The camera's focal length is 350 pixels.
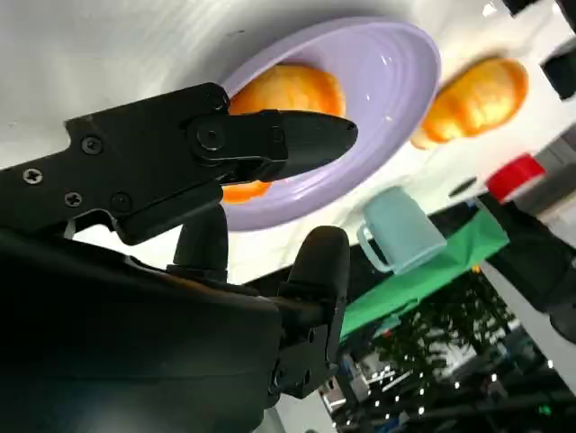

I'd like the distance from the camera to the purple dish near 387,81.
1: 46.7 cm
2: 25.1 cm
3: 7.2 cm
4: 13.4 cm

2

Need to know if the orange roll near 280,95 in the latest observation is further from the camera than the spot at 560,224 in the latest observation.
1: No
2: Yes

1

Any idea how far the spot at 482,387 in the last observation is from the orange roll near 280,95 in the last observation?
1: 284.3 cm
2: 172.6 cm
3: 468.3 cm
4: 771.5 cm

3

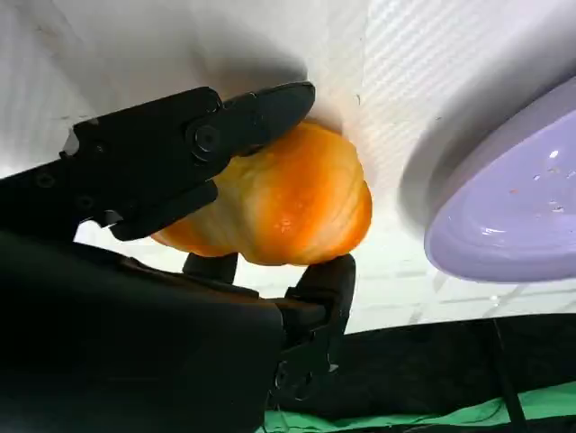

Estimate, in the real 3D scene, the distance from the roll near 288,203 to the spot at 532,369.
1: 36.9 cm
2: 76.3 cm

2

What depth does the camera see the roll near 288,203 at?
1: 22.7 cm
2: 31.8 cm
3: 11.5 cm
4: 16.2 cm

3

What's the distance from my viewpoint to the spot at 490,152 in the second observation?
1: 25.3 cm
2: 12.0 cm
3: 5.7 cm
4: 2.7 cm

2

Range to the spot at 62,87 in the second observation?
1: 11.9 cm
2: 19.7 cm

1

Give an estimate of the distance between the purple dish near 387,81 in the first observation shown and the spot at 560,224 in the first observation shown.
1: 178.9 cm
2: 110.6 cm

1

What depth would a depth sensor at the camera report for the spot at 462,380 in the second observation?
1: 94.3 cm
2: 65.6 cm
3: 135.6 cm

2

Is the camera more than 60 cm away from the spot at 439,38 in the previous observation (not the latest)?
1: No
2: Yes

1

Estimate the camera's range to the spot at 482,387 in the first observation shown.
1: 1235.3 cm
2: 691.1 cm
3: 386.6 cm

3

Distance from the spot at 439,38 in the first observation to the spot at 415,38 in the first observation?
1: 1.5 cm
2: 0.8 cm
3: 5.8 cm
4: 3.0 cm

3

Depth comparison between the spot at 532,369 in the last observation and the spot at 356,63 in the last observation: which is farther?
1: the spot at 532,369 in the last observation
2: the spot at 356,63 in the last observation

1

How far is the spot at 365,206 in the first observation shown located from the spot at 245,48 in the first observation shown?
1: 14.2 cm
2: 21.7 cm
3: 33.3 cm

3

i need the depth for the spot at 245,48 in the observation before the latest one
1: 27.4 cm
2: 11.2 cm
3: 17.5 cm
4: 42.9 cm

3

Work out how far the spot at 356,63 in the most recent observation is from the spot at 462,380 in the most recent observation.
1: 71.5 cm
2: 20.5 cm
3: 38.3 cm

1

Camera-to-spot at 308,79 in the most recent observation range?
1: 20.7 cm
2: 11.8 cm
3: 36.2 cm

2

